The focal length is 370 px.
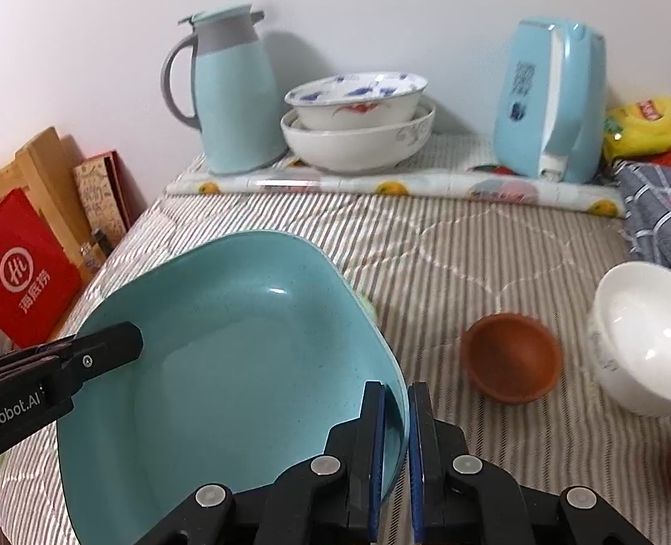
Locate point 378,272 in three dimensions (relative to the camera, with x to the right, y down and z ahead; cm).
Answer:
(3.9, 0.0, 33.1)

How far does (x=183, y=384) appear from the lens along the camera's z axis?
150mm

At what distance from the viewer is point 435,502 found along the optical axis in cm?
6.4

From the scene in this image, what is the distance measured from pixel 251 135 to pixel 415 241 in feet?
0.92

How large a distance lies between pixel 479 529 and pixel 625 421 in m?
0.23

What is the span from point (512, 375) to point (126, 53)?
31.54 inches

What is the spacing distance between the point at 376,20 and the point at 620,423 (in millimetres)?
555

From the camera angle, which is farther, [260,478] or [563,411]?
[563,411]

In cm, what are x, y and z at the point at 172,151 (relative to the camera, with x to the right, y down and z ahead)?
(-34.1, -24.8, 68.1)

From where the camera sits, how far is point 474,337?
0.772 feet

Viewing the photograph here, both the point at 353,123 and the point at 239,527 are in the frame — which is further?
the point at 353,123

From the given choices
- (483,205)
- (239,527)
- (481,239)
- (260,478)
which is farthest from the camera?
(483,205)

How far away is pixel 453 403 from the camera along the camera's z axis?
231 millimetres

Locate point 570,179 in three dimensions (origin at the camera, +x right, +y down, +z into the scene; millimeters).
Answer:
(270, -115, 360)

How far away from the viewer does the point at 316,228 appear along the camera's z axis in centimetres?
39.1

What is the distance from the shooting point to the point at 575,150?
1.106 ft

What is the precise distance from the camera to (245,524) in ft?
0.20

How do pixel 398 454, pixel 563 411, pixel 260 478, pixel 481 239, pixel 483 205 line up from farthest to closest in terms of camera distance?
pixel 483 205
pixel 481 239
pixel 563 411
pixel 260 478
pixel 398 454

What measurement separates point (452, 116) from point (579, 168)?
0.22 metres

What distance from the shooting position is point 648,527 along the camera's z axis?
0.13 m

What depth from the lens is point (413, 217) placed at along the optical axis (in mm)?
381

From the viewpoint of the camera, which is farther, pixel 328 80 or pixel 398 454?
pixel 328 80

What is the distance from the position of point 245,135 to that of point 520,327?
0.42 meters
